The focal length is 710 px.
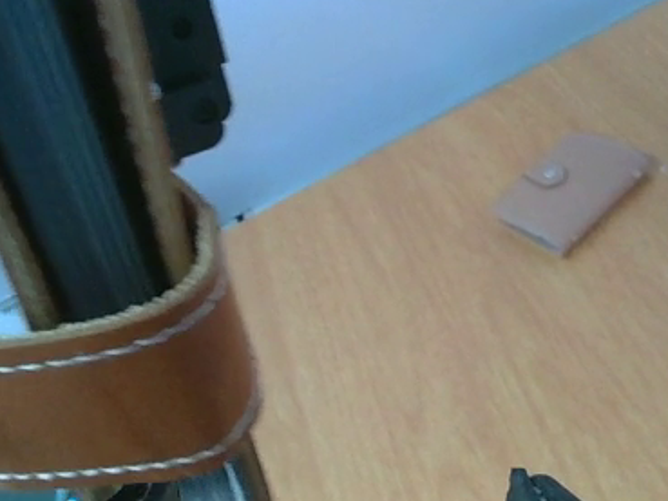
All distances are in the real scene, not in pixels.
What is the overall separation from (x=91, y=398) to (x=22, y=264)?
15 mm

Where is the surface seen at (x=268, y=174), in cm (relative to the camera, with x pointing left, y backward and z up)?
(7.1, -78.7, 8.3)

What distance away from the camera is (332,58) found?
28.44 inches

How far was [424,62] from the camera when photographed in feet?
2.45

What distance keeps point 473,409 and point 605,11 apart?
50.0cm

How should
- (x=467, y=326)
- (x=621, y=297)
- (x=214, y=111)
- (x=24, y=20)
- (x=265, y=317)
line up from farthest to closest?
(x=265, y=317)
(x=467, y=326)
(x=621, y=297)
(x=214, y=111)
(x=24, y=20)

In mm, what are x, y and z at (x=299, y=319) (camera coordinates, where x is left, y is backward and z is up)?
(29, -613, -59)

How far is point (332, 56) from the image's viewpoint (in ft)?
2.37

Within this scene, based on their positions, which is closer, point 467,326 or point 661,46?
point 467,326

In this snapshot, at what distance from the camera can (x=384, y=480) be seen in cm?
47.9

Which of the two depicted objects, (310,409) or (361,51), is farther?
(361,51)

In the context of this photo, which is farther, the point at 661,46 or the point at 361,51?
the point at 361,51

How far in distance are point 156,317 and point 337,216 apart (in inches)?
24.20

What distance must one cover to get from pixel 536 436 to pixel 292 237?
0.32 m

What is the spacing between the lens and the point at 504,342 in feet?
1.67

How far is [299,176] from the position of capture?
0.80 m

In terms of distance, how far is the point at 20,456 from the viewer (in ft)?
0.24

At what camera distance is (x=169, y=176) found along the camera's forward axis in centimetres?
7.6

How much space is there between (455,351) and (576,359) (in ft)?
0.28

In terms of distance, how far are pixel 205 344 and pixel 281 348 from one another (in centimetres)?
53.5

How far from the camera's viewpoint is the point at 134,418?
71 mm

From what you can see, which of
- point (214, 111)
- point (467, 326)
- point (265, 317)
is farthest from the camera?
point (265, 317)

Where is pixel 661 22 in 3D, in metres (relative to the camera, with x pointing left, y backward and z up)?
(-0.308, -0.664, 0.214)
